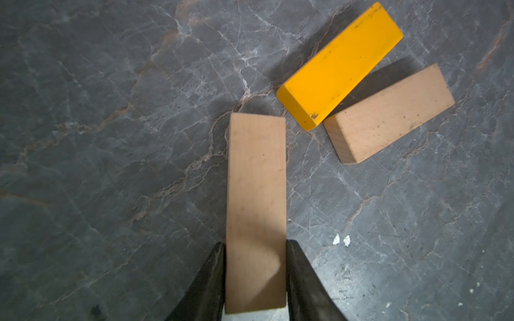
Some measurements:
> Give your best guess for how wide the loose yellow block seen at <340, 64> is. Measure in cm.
About 3 cm.
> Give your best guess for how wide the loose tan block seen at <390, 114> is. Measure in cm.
About 3 cm.
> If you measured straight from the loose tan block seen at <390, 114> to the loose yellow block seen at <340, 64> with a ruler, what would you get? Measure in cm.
About 4 cm.
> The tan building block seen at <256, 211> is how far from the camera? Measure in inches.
About 3 in.
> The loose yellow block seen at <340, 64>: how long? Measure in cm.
About 9 cm.
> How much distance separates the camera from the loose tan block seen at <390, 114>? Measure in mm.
About 107 mm.
